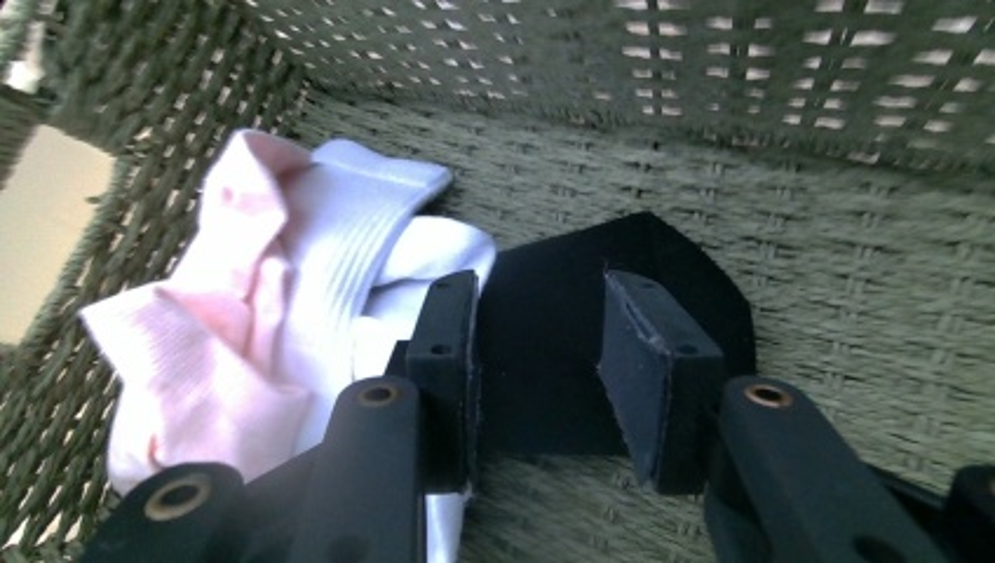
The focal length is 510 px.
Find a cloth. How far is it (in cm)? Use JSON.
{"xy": [235, 343], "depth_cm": 17.4}
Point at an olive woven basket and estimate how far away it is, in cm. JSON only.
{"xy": [777, 123], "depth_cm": 17.0}
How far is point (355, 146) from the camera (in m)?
0.23
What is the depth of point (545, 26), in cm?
16.9
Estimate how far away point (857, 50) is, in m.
0.14
